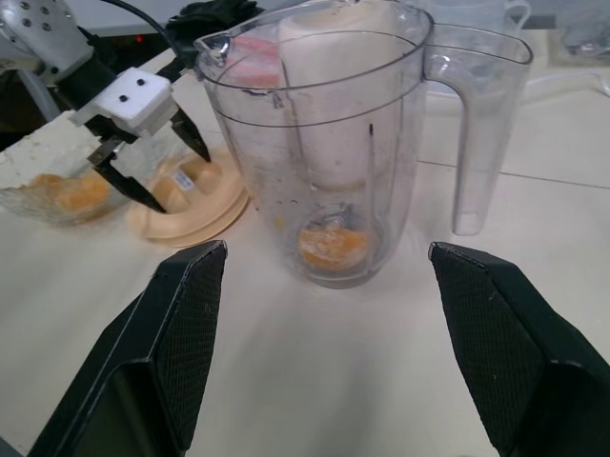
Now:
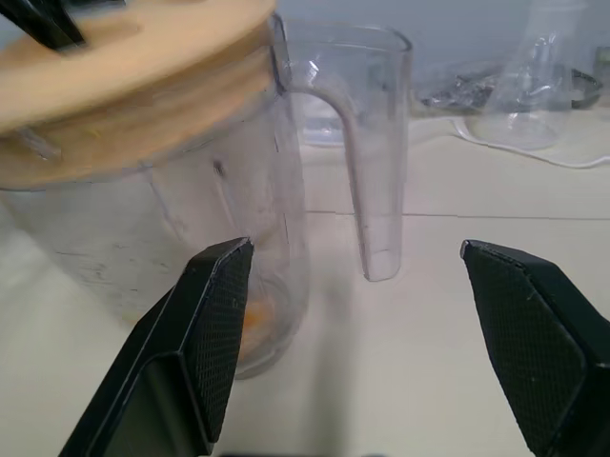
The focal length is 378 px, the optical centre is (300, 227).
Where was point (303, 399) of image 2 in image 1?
[383, 310]
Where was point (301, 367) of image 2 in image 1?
[386, 287]
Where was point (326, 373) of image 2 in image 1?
[405, 295]
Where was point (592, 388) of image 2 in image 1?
on the gripper
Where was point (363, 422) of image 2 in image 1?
[426, 334]
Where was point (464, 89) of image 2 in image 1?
out of view
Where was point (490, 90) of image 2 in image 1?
out of view
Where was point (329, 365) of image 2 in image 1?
[408, 290]
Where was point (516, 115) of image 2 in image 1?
out of view
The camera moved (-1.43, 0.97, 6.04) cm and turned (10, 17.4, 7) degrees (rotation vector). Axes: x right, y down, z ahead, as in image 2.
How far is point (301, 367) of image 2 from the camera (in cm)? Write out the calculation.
In image 1: (386, 287)
Lens distortion: small
Corrected for the turn = (386, 287) rotated by (-10, -17.4, -7) degrees = (282, 351)
Shift in x = 282 - 301 = -19 px
Pixels from centre = 282 - 300 = -18 px
Depth = (focal length · move right - pixels from centre · move ahead) / shift = (378 · (-1.43) - (-18) · 6.04) / (-19) = (-540.54 - (-108.72)) / (-19) = -431.82 / (-19) = 22.7 cm
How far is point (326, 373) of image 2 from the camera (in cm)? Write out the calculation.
In image 1: (405, 295)
Lens distortion: small
Corrected for the turn = (405, 295) rotated by (-10, -17.4, -7) degrees = (301, 355)
Shift in x = 301 - 326 = -25 px
Pixels from centre = 301 - 300 = 1 px
Depth = (focal length · move right - pixels from centre · move ahead) / shift = (378 · (-1.43) - 1 · 6.04) / (-25) = (-540.54 - 6.04) / (-25) = -546.58 / (-25) = 21.9 cm
